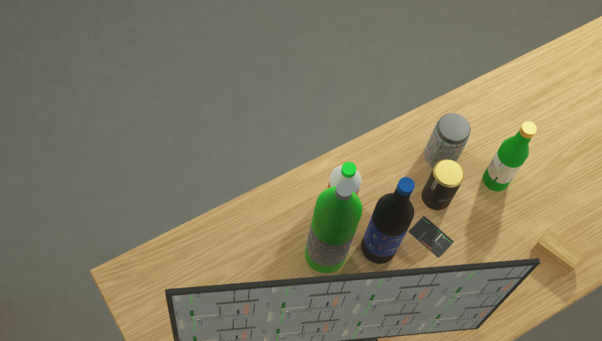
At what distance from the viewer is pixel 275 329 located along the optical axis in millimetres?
1430

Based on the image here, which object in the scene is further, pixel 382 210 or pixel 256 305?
pixel 382 210

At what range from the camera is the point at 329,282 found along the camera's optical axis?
124.4cm

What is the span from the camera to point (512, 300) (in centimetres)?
173.5

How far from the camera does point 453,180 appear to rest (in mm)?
1716

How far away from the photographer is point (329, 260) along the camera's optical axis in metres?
1.662

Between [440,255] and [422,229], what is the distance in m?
0.067

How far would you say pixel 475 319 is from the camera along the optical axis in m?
1.525

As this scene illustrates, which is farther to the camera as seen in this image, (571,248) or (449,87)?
(449,87)

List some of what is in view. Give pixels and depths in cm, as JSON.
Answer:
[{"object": "card", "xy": [431, 236], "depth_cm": 178.6}, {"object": "bottle", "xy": [509, 158], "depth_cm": 172.7}]

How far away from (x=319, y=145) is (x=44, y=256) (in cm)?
95.0

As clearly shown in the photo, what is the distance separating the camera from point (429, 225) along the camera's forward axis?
1.798m

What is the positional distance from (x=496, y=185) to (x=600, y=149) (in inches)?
11.53

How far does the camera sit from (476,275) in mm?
1294

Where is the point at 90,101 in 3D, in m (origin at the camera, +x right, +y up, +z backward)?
(-0.709, 0.231, -2.795)

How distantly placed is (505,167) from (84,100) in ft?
5.177

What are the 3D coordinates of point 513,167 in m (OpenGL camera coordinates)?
(0.448, 0.007, -1.748)

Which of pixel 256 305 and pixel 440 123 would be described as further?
pixel 440 123
